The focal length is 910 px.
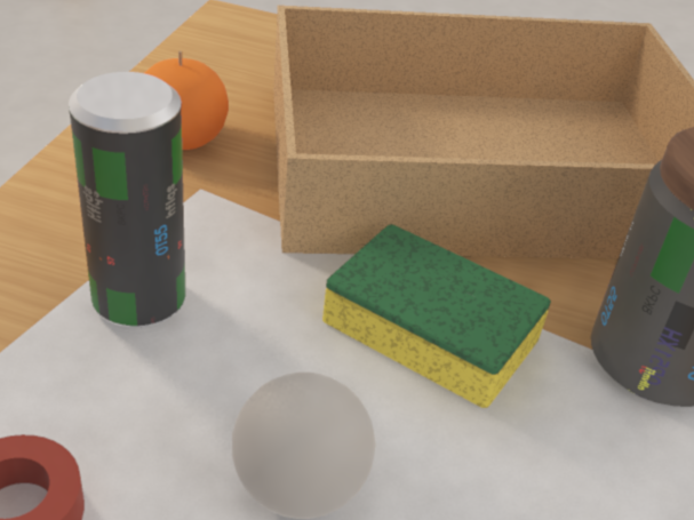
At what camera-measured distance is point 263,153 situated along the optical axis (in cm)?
65.4

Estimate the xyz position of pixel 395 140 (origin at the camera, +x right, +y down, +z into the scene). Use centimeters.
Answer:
(3.6, -8.9, 67.5)

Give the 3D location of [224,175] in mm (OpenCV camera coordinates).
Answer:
(-85, -58, 628)

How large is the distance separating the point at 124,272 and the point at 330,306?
0.115 metres

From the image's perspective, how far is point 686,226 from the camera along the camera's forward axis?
429 mm

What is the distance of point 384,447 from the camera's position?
0.457 m

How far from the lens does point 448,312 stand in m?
0.490

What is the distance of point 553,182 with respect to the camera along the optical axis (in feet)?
1.804

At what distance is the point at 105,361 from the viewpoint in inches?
19.04

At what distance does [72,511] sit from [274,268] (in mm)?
206

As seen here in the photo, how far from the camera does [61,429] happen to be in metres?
0.447

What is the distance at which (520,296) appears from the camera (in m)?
0.506

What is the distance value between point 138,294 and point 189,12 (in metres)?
2.131

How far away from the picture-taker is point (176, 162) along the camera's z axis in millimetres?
452

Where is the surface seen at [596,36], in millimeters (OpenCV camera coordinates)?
(194, -175, 712)

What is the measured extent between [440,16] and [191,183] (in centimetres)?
23.2

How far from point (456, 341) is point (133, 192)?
0.180 m
